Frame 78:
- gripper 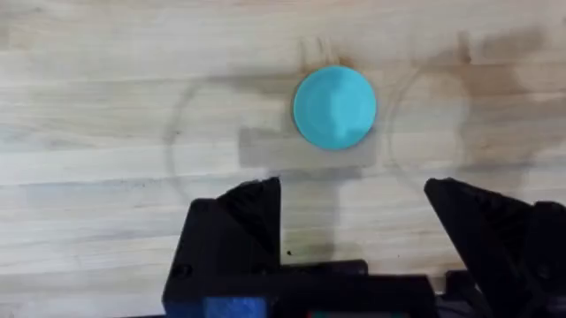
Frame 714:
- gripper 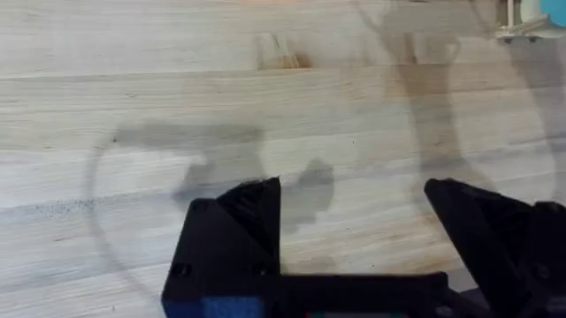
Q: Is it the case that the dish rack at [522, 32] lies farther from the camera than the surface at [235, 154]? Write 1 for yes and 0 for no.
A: 1
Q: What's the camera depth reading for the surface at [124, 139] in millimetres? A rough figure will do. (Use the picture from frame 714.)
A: 375 mm.
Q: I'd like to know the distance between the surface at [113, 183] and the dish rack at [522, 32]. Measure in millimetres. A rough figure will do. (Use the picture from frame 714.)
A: 626 mm.
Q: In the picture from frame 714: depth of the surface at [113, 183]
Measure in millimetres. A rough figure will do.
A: 375 mm.
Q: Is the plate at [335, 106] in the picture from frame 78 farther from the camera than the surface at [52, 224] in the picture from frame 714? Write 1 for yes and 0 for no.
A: 1
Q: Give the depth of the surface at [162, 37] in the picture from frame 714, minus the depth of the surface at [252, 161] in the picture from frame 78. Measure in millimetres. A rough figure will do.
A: -82 mm.
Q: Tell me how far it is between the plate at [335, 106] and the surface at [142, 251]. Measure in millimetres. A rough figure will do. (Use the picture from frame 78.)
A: 356 mm.
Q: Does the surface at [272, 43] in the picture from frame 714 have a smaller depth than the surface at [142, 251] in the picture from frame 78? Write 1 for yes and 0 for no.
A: 1
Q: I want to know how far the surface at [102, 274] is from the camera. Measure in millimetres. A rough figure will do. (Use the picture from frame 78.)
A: 488 mm.
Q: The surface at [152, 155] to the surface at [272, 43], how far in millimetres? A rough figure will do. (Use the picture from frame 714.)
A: 206 mm.
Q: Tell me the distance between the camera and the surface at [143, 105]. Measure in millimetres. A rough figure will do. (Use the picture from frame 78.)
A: 444 mm.
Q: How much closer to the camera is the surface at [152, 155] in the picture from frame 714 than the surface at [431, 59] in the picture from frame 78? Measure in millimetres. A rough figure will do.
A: 65 mm.
